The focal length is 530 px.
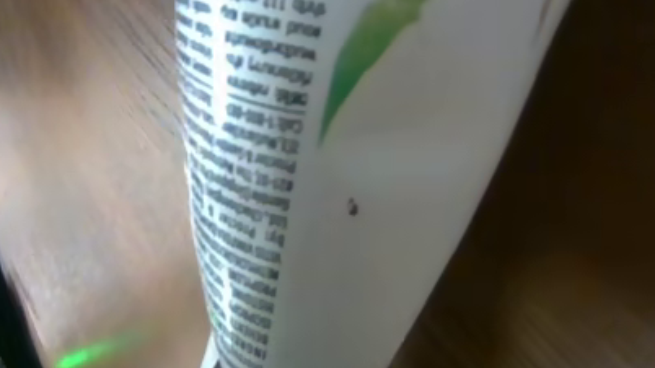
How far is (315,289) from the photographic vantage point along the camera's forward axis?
63mm

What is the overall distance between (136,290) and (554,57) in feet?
0.678

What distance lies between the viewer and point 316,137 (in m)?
0.058

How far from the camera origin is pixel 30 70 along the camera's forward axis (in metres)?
0.303

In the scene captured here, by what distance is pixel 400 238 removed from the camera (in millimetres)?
65

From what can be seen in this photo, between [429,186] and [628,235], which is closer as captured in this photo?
[429,186]

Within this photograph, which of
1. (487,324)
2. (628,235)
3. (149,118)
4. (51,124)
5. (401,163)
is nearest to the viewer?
(401,163)

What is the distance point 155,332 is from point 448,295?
15.8 cm

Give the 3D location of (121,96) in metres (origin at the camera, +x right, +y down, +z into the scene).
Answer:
(-0.088, -0.037, 0.218)

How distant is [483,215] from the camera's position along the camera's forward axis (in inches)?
4.31

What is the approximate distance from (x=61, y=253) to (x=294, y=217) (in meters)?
0.301

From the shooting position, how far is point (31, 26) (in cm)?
28.8

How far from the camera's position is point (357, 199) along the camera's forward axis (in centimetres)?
6.1

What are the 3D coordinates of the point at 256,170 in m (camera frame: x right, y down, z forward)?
(-0.008, -0.002, 0.060)

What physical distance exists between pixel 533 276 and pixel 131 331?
207 millimetres

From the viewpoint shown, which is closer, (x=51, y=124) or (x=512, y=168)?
(x=512, y=168)

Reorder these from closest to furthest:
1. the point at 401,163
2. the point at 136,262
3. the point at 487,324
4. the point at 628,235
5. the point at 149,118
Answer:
1. the point at 401,163
2. the point at 628,235
3. the point at 487,324
4. the point at 149,118
5. the point at 136,262

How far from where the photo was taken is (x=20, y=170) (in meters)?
0.353

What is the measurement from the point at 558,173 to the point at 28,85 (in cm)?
31.5

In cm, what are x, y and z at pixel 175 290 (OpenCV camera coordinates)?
(-6.2, 4.3, 21.1)

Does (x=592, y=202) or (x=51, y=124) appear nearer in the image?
(x=592, y=202)

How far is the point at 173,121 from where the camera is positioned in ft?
0.624
